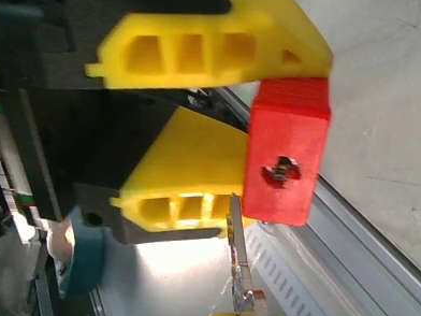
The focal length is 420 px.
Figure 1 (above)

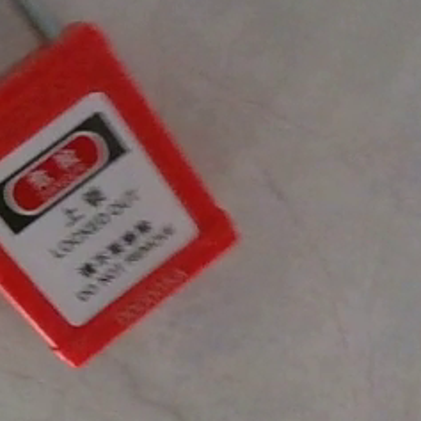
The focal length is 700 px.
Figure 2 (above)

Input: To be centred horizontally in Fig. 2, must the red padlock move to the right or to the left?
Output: right
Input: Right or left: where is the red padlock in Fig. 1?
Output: right
